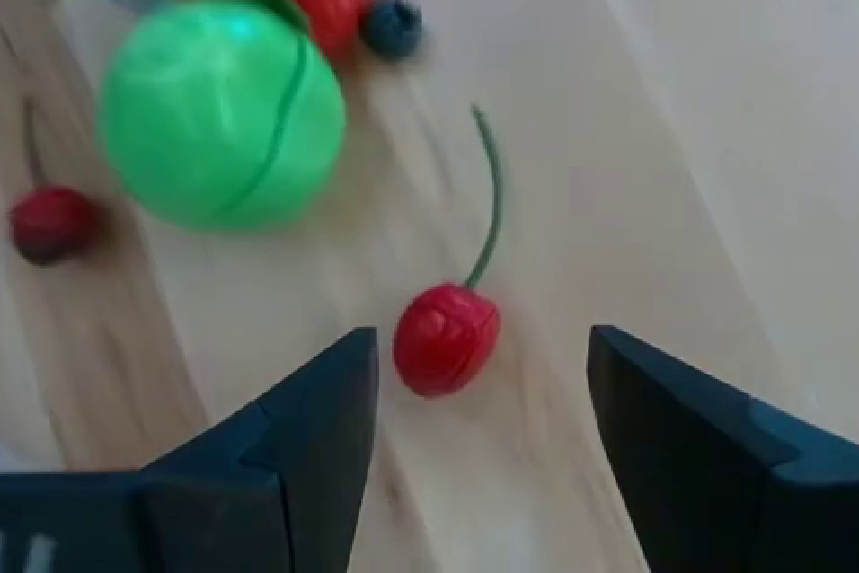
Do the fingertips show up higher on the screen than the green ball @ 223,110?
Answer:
no
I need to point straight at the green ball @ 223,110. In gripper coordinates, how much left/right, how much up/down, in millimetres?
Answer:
left 51 mm / up 42 mm
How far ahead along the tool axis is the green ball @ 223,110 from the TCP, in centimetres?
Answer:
~1.8 cm
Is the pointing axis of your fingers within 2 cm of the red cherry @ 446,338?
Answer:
yes
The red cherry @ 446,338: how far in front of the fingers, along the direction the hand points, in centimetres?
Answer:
~1.2 cm
